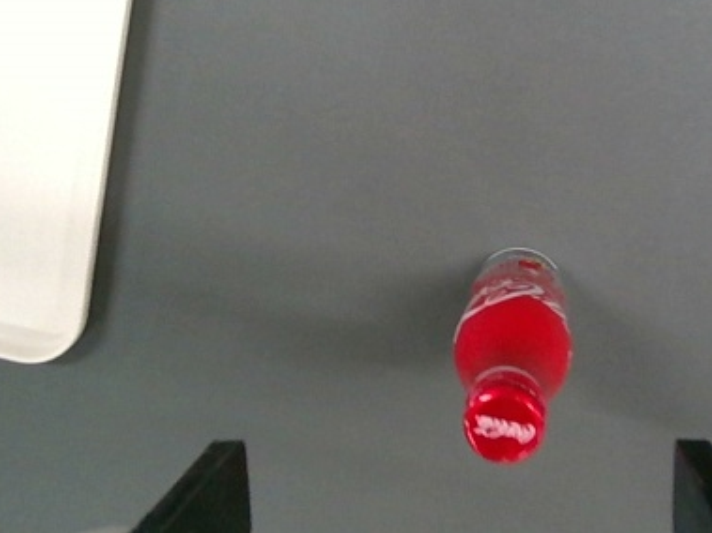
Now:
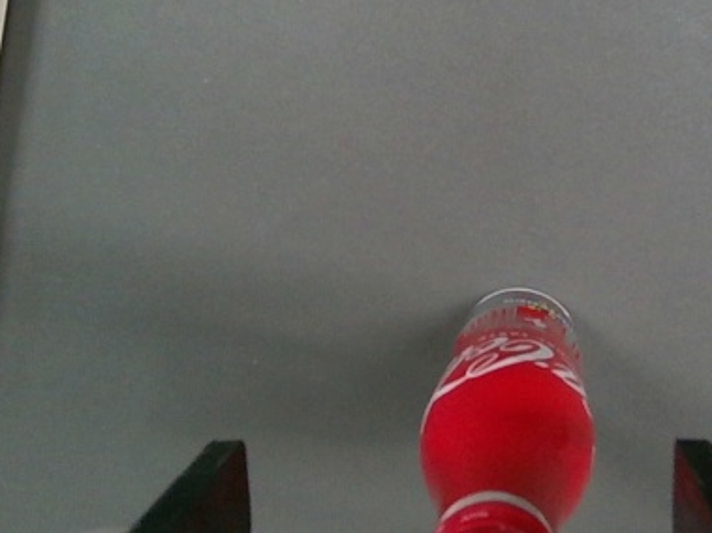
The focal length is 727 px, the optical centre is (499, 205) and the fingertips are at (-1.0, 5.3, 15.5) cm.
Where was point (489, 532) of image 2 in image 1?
[504, 383]
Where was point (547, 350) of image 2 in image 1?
[539, 288]
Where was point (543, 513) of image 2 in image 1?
[538, 382]
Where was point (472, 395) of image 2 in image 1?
[489, 317]
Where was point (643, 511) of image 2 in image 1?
[610, 417]
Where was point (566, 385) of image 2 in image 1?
[552, 312]
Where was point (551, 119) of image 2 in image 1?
[544, 119]
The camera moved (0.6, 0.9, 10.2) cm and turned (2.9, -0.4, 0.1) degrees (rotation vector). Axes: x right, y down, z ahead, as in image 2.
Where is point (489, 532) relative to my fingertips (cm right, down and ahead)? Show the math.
Match in image 1: (504, 383)
Lens distortion: small
Corrected for the turn = (504, 383) rotated by (-2.9, 0.4, -0.1) degrees = (510, 423)
Parallax in y = 423 - 532 = -109 px
Pixels from centre = 423 - 205 = 218 px
Depth = (focal length * move down - pixels from centre * move ahead) / parallax = (727 * 0.9 - 218 * 10.2) / (-109) = (654.3 - 2223.6) / (-109) = -1569.3 / (-109) = 14.4 cm
Right of the camera = (x - centre x) * depth / focal length = (489 - 499) * 14.4 / 727 = -0.2 cm
Down from the camera = (y - centre y) * depth / focal length = (532 - 205) * 14.4 / 727 = 6.5 cm
Offset = (right, down, depth) - fingertips = (-0.2, 6.5, 14.4) - (-1.0, 5.3, 15.5) = (0.8, 1.2, -1.1) cm
Between the fingers? maybe
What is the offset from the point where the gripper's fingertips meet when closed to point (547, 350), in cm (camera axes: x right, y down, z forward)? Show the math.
Match in image 1: (539, 288)
Lens distortion: small, but there's too little parallax to triangulate reliably
Depth: about 23.5 cm
Right of the camera = (x - centre x) * depth / focal length = (547 - 499) * 23.5 / 727 = 1.6 cm
Down from the camera = (y - centre y) * depth / focal length = (350 - 205) * 23.5 / 727 = 4.7 cm
Offset = (right, down, depth) - fingertips = (1.6, 4.7, 23.5) - (-1.0, 5.3, 15.5) = (2.6, -0.6, 8.0) cm
Between the fingers? no
